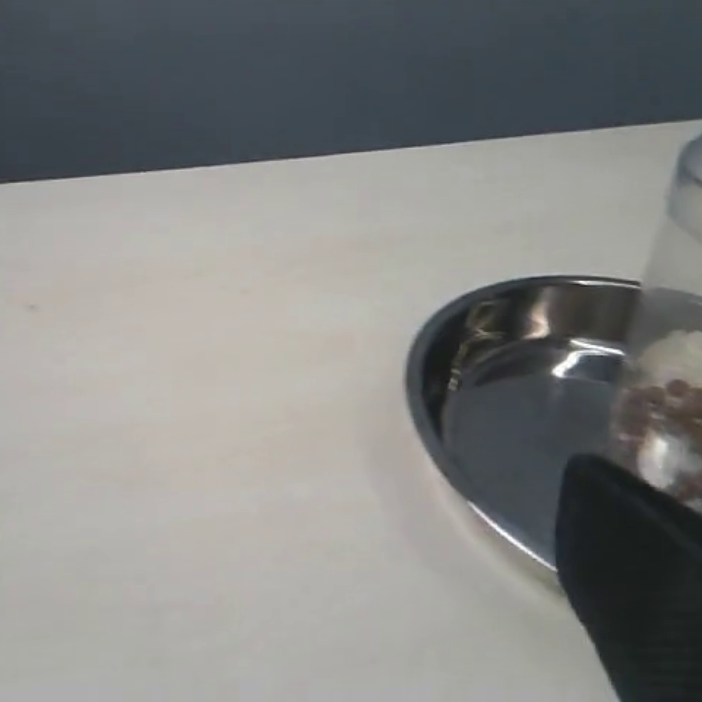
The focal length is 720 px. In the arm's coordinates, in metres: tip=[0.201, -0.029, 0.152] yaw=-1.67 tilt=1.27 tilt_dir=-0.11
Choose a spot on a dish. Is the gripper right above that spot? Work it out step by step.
Dish: pixel (483, 424)
Spot straight below the gripper: below the image
Error right in the image ~ 0.122 m
Error up in the image ~ 0.188 m
Image right, in the arm's axes = (cos(yaw), sin(yaw)) = (cos(-1.67), sin(-1.67)) = (-0.099, -0.995)
Image up, in the arm's axes = (-sin(yaw), cos(yaw)) = (0.995, -0.099)
Move = error right * image right + error up * image up = 0.122 * (-0.099, -0.995) + 0.188 * (0.995, -0.099) = (0.175, -0.140) m
Goal = tip + move = (0.201, -0.029) + (0.175, -0.140) = (0.376, -0.169) m
Length of the move = sqrt(0.175**2 + (-0.140)**2) = 0.224 m
Lined up (within 0.02 m)? 0.224 >= 0.02, so no
